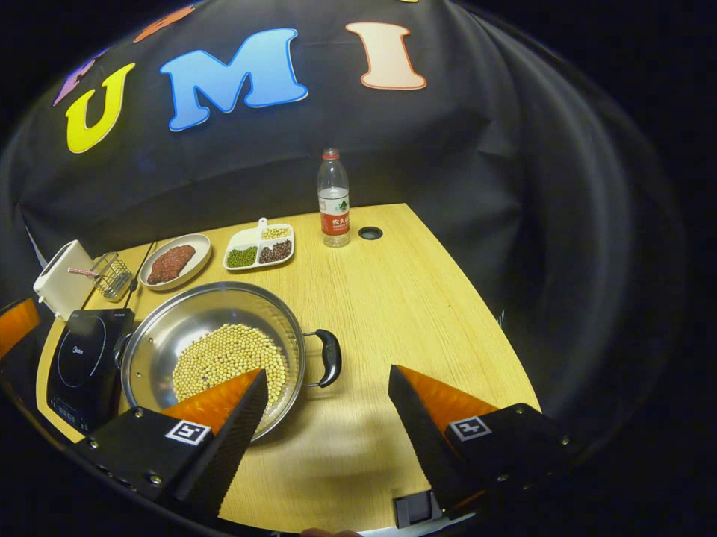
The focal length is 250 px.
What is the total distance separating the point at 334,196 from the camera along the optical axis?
429 millimetres

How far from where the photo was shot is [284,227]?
0.56 metres

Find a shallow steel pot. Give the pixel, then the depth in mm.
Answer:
[194, 331], 305 mm

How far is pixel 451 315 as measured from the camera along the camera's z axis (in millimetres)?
350

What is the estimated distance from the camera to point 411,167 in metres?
0.57

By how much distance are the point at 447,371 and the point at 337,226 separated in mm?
353

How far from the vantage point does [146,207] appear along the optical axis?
0.47 meters

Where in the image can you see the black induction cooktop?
(80, 354)

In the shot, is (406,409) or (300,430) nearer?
(406,409)

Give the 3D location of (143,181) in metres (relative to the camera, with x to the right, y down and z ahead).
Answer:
(-0.568, -0.282, 0.410)

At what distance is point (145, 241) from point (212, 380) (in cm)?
62.8

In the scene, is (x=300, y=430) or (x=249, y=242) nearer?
(x=300, y=430)

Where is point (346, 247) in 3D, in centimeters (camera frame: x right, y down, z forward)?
(-2.5, -4.8, 49.8)

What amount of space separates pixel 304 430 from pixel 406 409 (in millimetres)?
182

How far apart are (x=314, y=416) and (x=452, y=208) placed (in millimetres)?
651

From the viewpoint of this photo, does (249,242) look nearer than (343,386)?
No

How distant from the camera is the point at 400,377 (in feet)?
0.42

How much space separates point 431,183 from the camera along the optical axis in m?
0.61

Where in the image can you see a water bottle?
[333,198]

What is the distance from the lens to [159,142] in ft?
1.18
